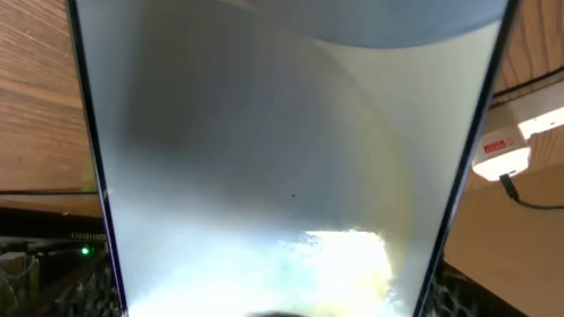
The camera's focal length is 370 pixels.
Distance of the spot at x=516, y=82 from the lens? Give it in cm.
31.4 centimeters

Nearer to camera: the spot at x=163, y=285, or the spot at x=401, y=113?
the spot at x=401, y=113

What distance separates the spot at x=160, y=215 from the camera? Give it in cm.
8.1 centimeters

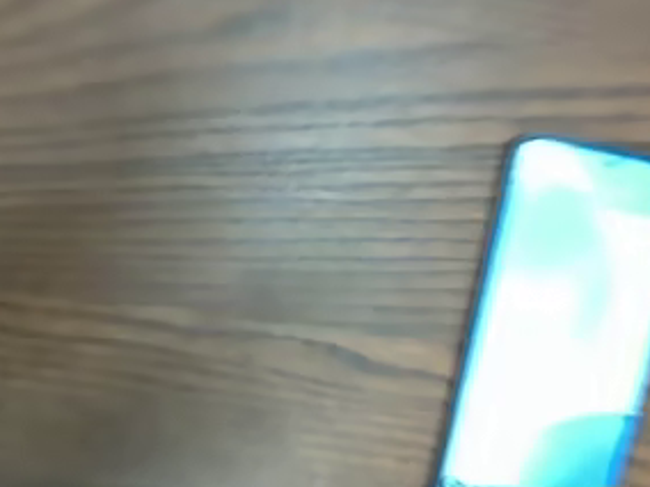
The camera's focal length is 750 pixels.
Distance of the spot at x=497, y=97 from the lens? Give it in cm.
30.7 centimeters

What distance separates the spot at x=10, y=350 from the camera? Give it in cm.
27.3 centimeters

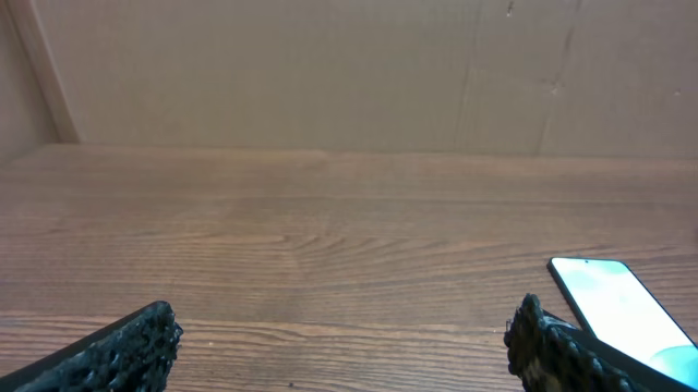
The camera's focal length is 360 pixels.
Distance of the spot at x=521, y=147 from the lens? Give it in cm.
61.8 centimeters

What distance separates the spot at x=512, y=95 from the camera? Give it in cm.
57.5 centimeters

